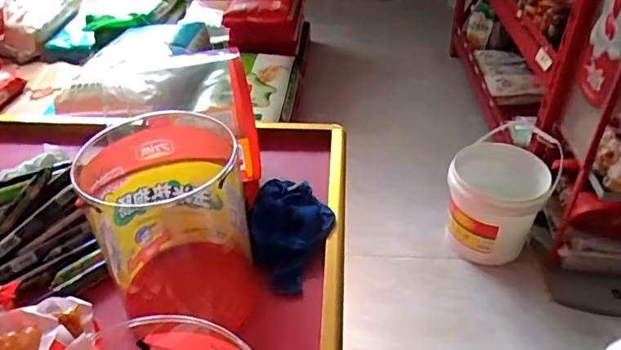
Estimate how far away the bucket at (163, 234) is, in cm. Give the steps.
Edges: (163, 110), (163, 315)
Actual size ≈ 19.9 cm
Apparent size = 315 - 110 = 205 px
Focal length ≈ 510 px
Depth = focal length · actual size / apparent size = 510 · 19.9 / 205 = 49.5 cm
